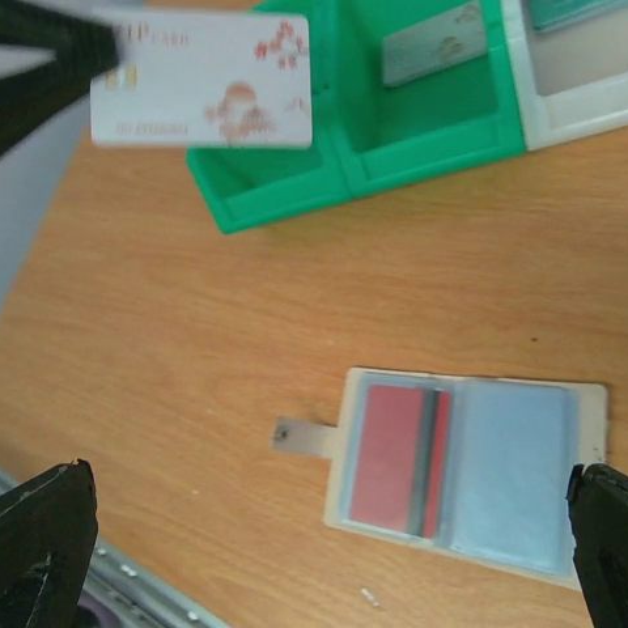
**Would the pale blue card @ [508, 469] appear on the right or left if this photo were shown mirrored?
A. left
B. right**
A

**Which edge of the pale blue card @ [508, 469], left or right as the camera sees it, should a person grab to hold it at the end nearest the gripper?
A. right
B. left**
B

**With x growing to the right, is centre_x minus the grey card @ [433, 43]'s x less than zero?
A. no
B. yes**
B

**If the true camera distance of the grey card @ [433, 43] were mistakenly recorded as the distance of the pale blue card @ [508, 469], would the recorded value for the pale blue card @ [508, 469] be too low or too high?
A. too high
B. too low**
A

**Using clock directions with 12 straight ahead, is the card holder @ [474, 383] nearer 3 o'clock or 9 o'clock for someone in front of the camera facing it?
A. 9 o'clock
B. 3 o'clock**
A

